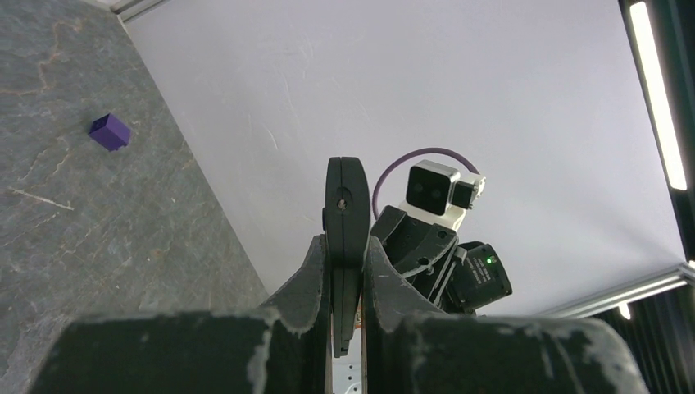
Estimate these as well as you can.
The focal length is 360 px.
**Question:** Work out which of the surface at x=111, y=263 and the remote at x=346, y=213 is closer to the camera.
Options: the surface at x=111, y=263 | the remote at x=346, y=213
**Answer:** the remote at x=346, y=213

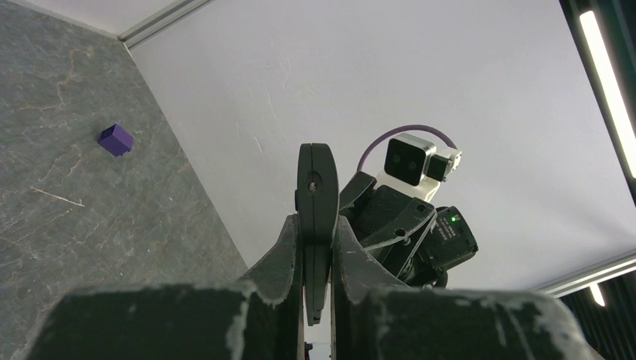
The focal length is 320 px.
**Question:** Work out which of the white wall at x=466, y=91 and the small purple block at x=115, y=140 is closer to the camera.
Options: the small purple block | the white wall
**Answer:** the small purple block

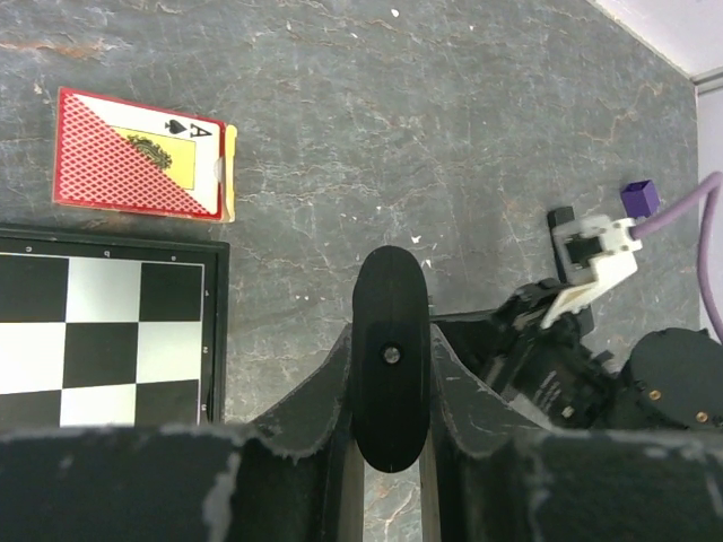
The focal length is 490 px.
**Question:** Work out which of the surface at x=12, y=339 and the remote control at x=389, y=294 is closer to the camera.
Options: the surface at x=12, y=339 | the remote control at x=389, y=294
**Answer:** the remote control at x=389, y=294

